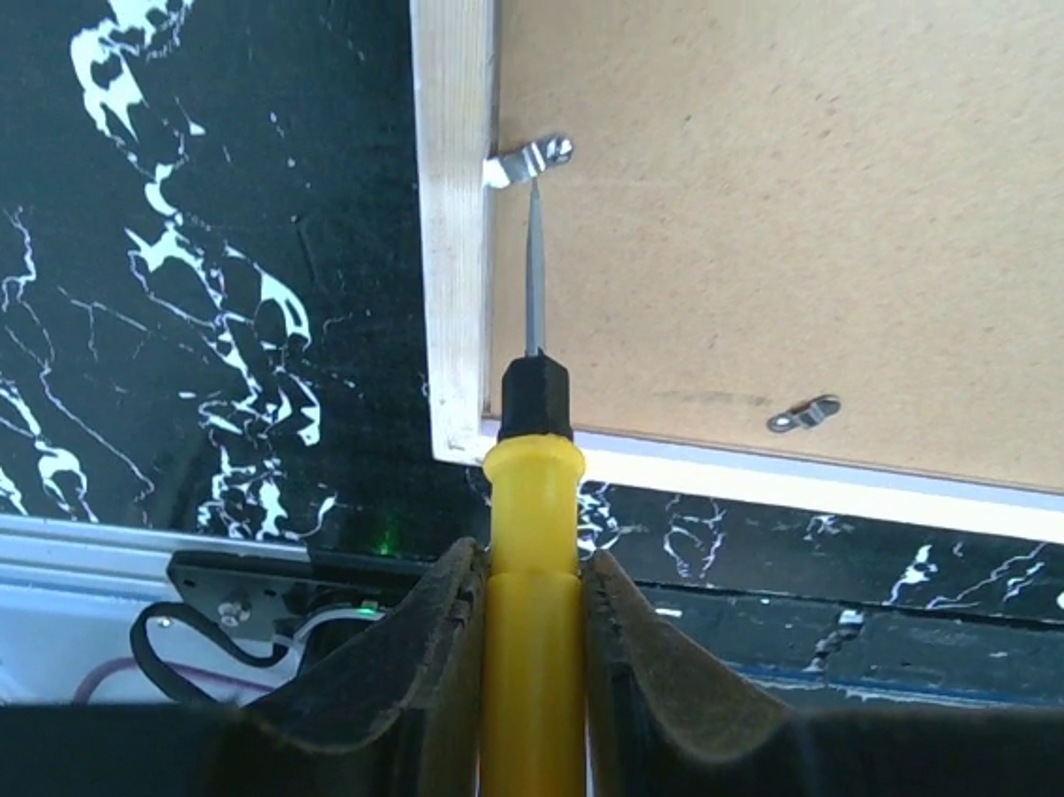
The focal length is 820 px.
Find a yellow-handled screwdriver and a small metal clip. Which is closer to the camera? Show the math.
Yellow-handled screwdriver: at (531, 640), depth: about 11.6 cm
Small metal clip: at (527, 166), depth: about 19.4 cm
Comparison: 11.6 < 19.4
Answer: yellow-handled screwdriver
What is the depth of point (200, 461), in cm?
31.9
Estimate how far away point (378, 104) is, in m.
0.198
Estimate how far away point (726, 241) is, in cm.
20.5
